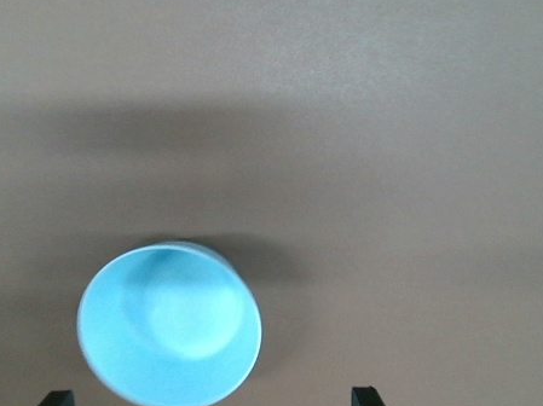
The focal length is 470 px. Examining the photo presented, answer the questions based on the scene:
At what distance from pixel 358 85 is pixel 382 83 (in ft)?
0.051

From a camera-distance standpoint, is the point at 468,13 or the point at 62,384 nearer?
the point at 468,13

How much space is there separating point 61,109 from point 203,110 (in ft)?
0.318

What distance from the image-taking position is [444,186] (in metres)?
0.327

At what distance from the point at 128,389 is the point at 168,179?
0.149 m

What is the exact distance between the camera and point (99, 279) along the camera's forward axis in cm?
30.1

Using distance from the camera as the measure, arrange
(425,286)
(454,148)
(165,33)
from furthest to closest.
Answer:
(425,286) > (454,148) > (165,33)

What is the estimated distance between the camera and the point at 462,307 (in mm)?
349

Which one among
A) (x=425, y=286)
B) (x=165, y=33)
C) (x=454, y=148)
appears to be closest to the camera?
(x=165, y=33)

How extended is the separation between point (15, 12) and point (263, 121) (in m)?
0.174

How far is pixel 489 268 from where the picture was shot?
342mm

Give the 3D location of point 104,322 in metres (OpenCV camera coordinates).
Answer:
(-0.118, 0.084, 0.320)

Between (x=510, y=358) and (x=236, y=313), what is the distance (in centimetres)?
21.3

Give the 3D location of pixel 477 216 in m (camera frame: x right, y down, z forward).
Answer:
(0.143, 0.010, 0.332)

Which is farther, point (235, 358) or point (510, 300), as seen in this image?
point (510, 300)

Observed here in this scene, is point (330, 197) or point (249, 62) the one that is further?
point (330, 197)

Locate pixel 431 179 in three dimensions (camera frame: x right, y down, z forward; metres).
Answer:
(0.108, -0.016, 0.326)

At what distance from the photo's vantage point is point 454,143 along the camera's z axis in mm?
320

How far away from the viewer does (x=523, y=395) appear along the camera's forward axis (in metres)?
0.368

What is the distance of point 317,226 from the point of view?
13.11 inches

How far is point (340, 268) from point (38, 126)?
0.767 ft

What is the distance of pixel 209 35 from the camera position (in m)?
0.301

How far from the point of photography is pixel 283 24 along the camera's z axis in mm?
300
